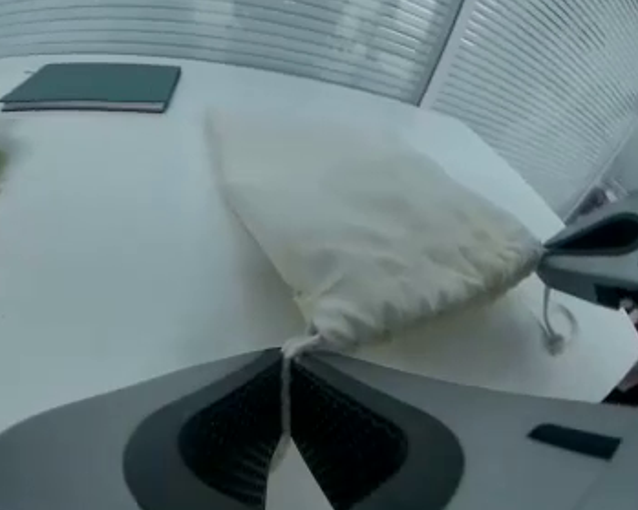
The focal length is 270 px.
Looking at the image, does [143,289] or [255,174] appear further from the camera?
[255,174]

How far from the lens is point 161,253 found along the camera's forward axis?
0.16 meters

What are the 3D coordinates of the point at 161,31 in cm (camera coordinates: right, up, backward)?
(-27.9, 40.0, -34.8)

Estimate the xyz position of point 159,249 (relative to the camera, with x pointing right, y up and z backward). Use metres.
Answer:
(-0.100, 0.001, -0.157)

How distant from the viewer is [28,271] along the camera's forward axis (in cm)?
11.3

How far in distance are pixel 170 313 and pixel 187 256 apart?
4.0cm

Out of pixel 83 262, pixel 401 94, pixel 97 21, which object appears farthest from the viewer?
pixel 401 94

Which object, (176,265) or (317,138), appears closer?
(176,265)

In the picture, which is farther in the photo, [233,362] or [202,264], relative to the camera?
[202,264]

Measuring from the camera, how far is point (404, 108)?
0.52m

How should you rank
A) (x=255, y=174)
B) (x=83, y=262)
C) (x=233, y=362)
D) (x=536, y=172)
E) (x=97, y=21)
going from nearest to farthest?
1. (x=233, y=362)
2. (x=83, y=262)
3. (x=255, y=174)
4. (x=97, y=21)
5. (x=536, y=172)

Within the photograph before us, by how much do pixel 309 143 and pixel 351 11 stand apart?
1.149 ft

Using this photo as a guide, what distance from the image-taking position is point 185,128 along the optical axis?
0.808 feet

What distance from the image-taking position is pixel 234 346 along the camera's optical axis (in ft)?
0.46

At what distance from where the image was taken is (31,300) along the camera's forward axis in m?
0.11

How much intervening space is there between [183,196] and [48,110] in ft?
0.75

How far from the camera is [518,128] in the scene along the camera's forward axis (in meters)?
0.70

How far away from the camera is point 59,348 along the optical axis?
0.10 meters

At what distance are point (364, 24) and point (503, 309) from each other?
0.53 meters

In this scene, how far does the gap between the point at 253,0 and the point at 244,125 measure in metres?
0.30

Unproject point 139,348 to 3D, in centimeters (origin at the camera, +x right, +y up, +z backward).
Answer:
(-8.8, -5.0, -12.1)

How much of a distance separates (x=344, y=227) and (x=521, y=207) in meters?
0.36

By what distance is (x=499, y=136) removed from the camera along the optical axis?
0.71 m
